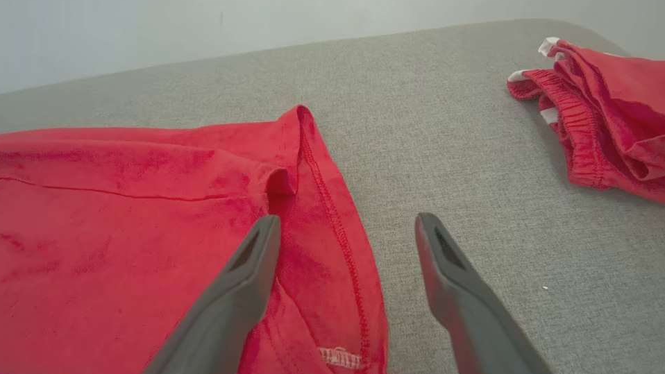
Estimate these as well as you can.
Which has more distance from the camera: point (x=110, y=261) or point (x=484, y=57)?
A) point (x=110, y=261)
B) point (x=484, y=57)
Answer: B
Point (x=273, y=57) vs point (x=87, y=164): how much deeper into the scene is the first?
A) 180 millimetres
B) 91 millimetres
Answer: A
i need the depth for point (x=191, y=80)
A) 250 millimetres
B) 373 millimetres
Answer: B
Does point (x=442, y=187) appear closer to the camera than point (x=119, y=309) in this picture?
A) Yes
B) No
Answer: B
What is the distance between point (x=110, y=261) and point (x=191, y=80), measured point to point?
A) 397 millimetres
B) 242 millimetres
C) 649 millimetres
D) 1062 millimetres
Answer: B
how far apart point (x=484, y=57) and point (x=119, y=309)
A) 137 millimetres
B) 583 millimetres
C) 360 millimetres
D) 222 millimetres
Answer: C
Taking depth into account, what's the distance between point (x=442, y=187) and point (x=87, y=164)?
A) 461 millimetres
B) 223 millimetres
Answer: B
